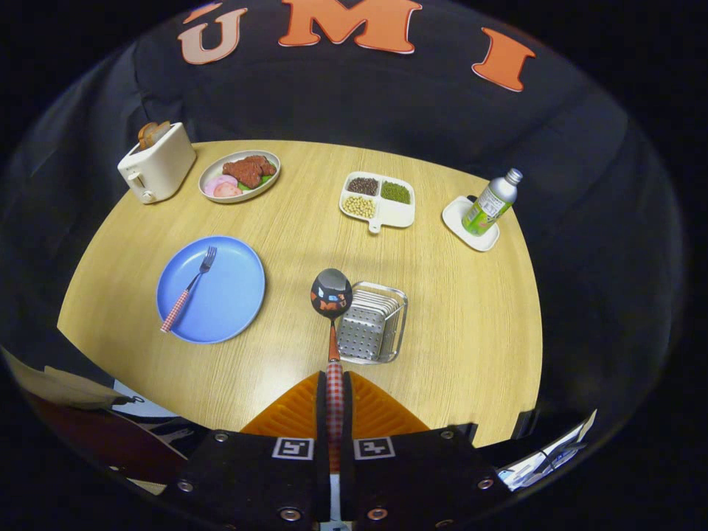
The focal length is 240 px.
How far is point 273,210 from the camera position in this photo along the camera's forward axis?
1.499ft

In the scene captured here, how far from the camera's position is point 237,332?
0.311 m

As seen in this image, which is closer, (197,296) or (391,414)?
(391,414)

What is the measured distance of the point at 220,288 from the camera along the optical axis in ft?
1.166

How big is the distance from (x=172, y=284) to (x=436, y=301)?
46.6 cm

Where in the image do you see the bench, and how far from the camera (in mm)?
[447,332], 368 mm

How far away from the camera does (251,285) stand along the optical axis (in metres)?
0.361

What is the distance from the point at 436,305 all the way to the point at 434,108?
609 mm

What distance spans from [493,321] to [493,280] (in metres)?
0.096

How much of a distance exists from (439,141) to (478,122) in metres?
0.157

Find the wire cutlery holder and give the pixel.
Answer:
[376, 322]

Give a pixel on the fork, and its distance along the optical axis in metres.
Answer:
[184,295], 0.320 metres

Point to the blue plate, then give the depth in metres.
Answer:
(226, 302), 0.344 metres

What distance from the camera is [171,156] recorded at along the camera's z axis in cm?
39.3

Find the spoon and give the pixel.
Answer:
(330, 293)

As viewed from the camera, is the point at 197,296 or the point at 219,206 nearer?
the point at 197,296

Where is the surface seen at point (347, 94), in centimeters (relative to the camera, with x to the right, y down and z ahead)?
(-0.4, -56.1, 52.2)

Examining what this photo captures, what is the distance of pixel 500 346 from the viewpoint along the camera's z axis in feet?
1.185

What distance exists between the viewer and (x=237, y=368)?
30.0 cm

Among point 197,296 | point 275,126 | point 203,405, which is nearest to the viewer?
point 203,405

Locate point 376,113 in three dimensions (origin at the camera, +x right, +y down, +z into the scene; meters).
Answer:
(0.076, -0.509, 0.569)

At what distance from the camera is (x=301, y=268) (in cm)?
39.8
